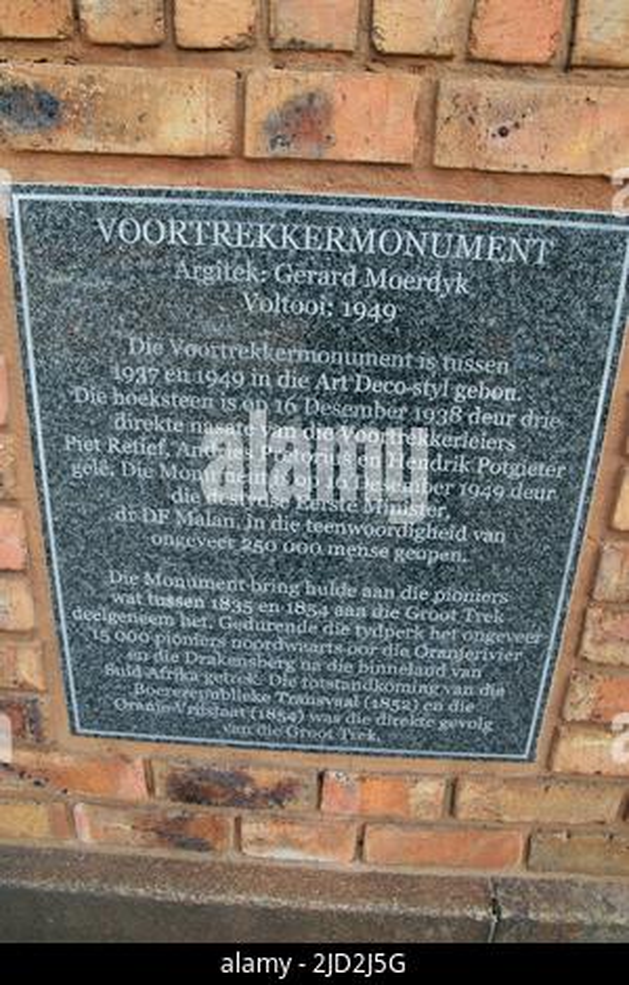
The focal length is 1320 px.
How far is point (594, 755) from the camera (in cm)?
150.5
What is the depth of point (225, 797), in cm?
155.9
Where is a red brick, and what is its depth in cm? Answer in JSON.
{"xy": [332, 116], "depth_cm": 121.6}
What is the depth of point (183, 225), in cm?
126.7
